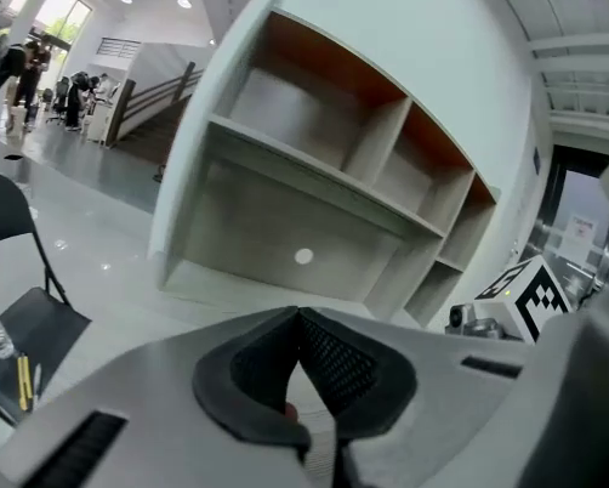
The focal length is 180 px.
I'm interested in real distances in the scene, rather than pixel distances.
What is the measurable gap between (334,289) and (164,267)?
0.476m

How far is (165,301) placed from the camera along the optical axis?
0.298 m

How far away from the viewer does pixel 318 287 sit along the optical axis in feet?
1.874

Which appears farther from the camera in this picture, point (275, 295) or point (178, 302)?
point (275, 295)

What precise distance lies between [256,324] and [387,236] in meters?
0.552

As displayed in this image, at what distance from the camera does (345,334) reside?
76mm

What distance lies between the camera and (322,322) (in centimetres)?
9.4

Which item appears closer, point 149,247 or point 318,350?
point 318,350

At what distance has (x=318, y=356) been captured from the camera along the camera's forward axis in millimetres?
92

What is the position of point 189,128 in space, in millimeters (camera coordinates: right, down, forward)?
(-245, -241, 300)

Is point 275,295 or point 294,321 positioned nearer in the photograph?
point 294,321

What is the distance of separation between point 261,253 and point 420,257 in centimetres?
45.6

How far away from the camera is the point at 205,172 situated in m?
0.333

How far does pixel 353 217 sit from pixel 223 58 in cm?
50.5

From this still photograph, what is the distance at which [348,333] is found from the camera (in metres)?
0.076

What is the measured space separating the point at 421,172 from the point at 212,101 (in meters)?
0.582

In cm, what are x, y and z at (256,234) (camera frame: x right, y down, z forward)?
(-12.0, -2.2, 44.9)

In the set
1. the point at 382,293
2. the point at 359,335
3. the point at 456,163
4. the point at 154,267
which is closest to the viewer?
the point at 359,335

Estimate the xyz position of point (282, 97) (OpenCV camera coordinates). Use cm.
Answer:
(-4.8, -31.9, 32.3)

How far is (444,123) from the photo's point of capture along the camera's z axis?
43.7 cm

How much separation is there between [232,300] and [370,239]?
417 mm

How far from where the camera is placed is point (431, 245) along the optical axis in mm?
472

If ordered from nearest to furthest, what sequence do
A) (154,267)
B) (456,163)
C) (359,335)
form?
(359,335) → (154,267) → (456,163)
